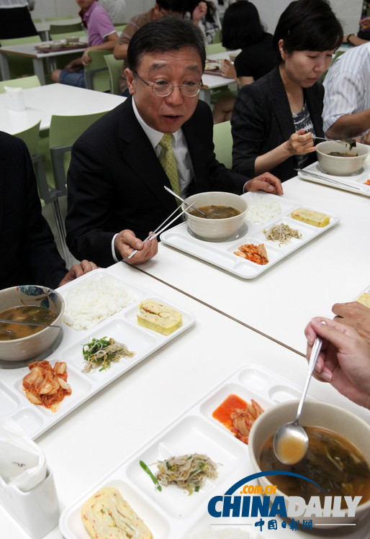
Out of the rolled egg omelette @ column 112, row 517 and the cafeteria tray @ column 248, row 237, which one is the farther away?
The cafeteria tray is further.

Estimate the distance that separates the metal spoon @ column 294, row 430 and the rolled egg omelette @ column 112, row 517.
My estimate is 24.7 centimeters.

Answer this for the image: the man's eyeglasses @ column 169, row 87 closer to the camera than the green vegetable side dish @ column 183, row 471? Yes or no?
No.

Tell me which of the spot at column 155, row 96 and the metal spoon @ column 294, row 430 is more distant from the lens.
The spot at column 155, row 96.

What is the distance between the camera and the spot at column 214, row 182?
Around 165.3 centimeters.

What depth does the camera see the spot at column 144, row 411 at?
The depth is 87.4 centimeters.

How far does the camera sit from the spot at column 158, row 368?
Estimated at 94.5 centimeters.

